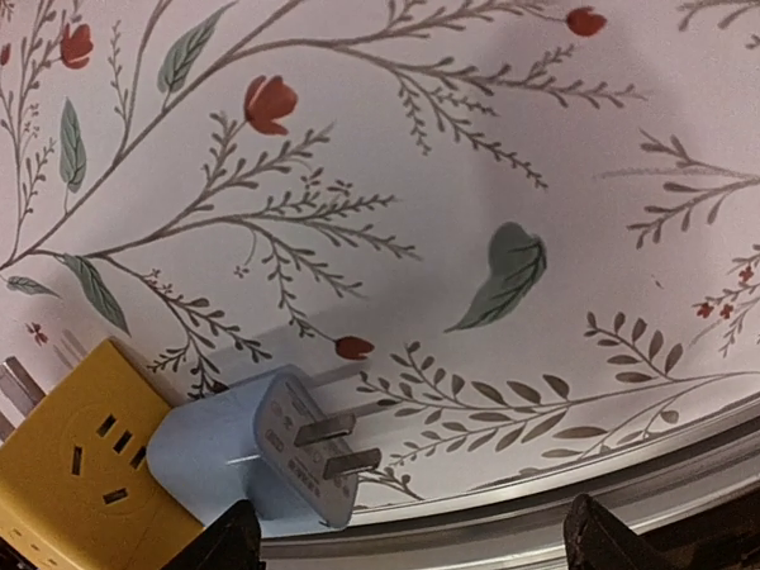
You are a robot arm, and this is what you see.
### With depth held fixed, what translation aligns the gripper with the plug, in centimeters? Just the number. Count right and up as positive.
-3.3, 2.3

